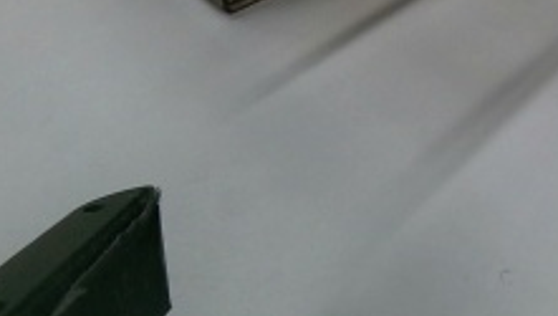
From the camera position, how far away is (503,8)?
235mm

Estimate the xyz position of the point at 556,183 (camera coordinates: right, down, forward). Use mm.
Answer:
(96, 9, 177)

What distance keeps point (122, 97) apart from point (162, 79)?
0.051 feet

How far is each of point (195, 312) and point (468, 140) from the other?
0.108 metres

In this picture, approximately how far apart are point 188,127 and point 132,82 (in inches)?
1.22

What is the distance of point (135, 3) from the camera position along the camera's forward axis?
0.238m

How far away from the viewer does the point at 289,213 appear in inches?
6.83

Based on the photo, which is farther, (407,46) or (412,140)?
(407,46)

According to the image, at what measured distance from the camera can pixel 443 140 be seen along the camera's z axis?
190 mm

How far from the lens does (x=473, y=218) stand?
17.0cm

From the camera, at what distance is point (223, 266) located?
0.163 metres

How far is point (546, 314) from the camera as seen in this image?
0.489ft

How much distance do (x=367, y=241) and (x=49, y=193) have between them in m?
0.100

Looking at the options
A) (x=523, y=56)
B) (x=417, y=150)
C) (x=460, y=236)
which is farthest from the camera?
(x=523, y=56)

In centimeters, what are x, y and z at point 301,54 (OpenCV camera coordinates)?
(1.0, -4.1, 21.8)

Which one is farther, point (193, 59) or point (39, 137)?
point (193, 59)

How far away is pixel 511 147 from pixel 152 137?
0.125m

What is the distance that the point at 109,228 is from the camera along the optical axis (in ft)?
0.266

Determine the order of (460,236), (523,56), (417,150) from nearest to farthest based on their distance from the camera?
(460,236)
(417,150)
(523,56)

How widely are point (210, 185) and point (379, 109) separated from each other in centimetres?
6.7

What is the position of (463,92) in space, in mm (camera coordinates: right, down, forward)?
(71, -25, 204)

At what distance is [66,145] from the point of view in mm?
193

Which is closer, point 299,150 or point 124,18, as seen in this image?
point 299,150
